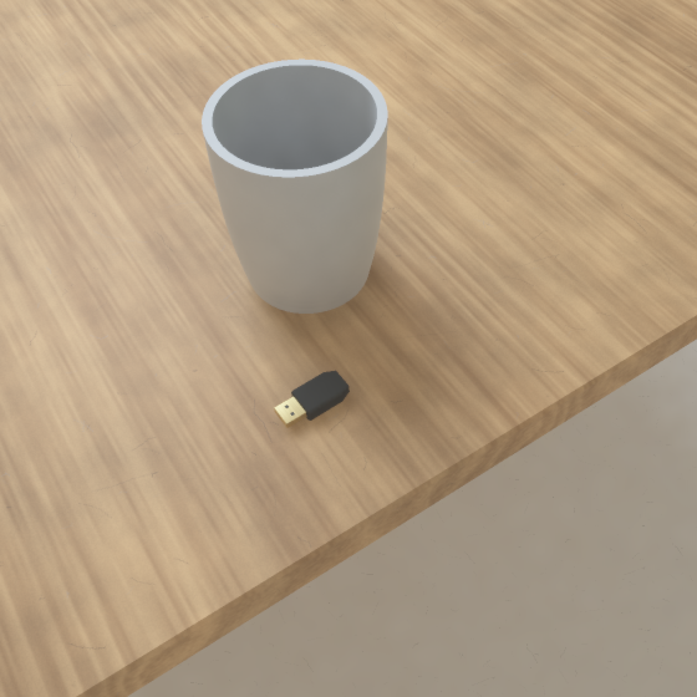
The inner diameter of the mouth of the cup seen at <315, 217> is 79 mm.
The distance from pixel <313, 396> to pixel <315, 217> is 91 mm.
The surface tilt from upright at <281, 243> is 3°.
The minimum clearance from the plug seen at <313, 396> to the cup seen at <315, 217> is 44 mm.
